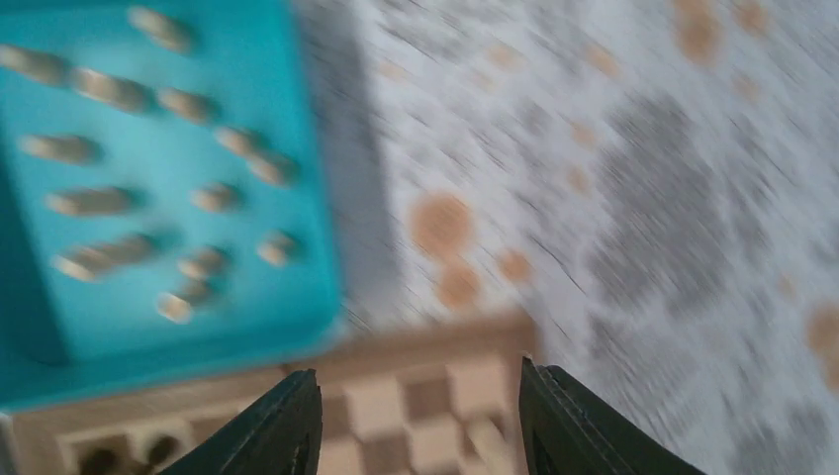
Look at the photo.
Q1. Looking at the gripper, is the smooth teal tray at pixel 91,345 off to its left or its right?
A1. Left.

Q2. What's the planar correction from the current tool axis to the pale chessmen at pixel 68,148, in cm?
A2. 18.1 cm left, 2.3 cm up.

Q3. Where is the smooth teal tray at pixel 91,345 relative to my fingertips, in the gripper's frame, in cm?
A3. 19.1 cm left, 8.3 cm down, 11.2 cm forward.

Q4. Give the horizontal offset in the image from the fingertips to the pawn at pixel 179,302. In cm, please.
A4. 12.7 cm left.

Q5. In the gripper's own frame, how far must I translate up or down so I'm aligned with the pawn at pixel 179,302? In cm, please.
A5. 4.7 cm down.

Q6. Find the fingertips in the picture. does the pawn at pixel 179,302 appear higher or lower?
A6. Higher.

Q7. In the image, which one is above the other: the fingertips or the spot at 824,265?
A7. The spot at 824,265.

